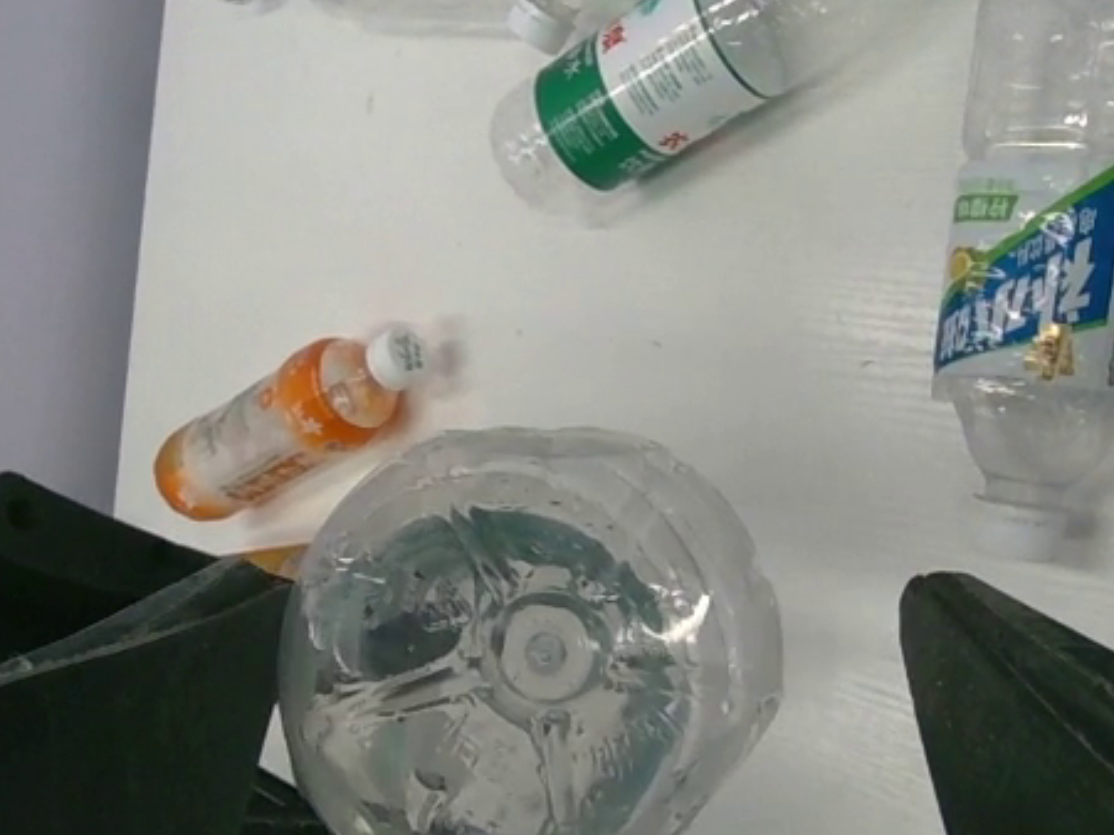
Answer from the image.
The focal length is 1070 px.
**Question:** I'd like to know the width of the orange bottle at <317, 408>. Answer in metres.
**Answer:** About 0.058m.

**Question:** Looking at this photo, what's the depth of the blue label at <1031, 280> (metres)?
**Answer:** About 0.339m.

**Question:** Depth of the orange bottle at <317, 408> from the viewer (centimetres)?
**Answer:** About 57.8cm.

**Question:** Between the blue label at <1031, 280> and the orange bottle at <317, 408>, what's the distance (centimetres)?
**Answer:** About 37.9cm.

